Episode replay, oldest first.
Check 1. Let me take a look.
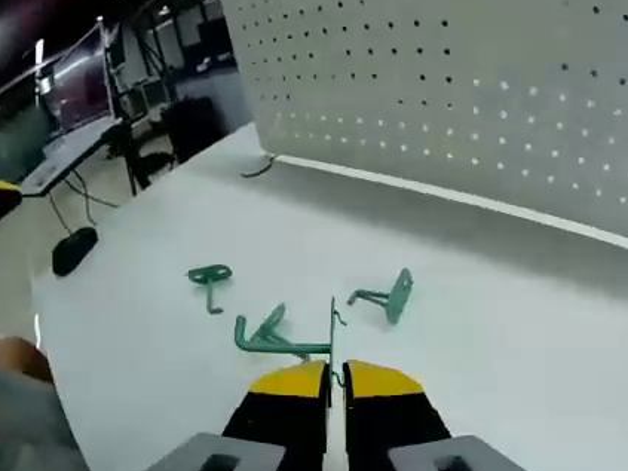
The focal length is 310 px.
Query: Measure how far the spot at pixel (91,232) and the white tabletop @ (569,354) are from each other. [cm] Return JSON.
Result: {"answer_cm": 58.5}
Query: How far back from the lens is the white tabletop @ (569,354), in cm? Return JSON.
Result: {"answer_cm": 14.9}
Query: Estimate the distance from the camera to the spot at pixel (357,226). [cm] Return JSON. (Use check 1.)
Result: {"answer_cm": 30.7}
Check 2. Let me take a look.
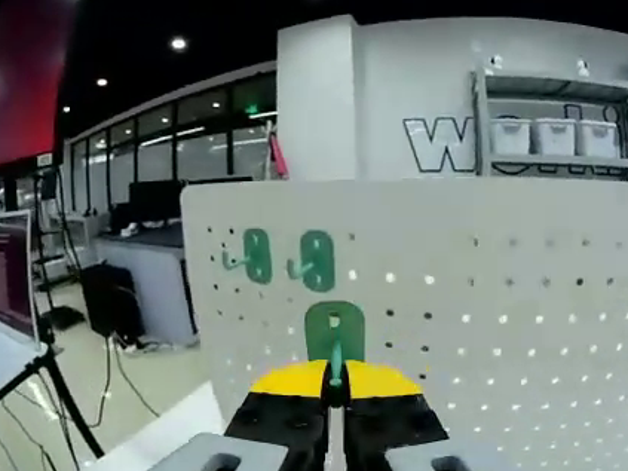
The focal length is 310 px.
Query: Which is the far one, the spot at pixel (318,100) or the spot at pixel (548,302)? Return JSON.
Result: {"answer": "spot at pixel (318,100)"}
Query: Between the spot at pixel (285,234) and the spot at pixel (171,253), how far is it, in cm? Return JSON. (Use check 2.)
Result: {"answer_cm": 198.8}
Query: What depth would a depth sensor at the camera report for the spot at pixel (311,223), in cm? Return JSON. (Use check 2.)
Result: {"answer_cm": 21.6}
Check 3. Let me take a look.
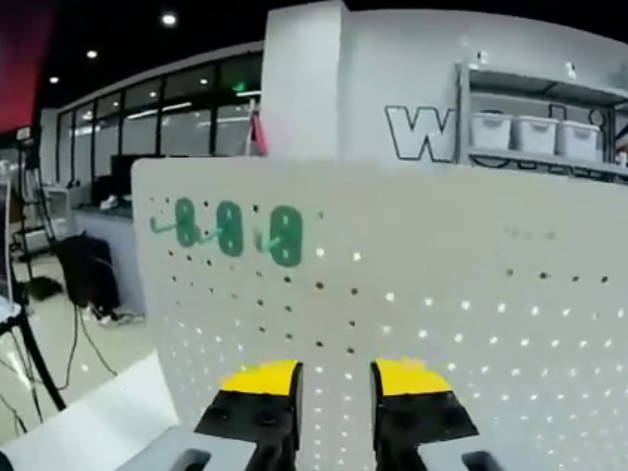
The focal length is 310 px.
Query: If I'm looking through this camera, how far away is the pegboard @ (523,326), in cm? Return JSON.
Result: {"answer_cm": 17.2}
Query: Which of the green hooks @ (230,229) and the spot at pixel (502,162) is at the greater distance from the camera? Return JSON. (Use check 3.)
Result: {"answer": "spot at pixel (502,162)"}
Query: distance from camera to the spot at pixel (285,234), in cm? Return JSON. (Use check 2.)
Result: {"answer_cm": 22.7}
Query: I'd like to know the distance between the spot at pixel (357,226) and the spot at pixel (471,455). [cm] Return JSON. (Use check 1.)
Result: {"answer_cm": 26.5}
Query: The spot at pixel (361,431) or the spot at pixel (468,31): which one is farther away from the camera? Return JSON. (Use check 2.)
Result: {"answer": "spot at pixel (468,31)"}
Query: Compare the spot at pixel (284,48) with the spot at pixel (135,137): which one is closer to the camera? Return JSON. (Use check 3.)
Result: {"answer": "spot at pixel (284,48)"}
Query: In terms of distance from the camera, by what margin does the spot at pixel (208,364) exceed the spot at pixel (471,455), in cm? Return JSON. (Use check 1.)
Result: {"answer_cm": 17.1}
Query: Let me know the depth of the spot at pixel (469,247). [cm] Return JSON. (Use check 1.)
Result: {"answer_cm": 25.0}
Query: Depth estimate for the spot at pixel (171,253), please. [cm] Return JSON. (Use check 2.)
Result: {"answer_cm": 197.1}
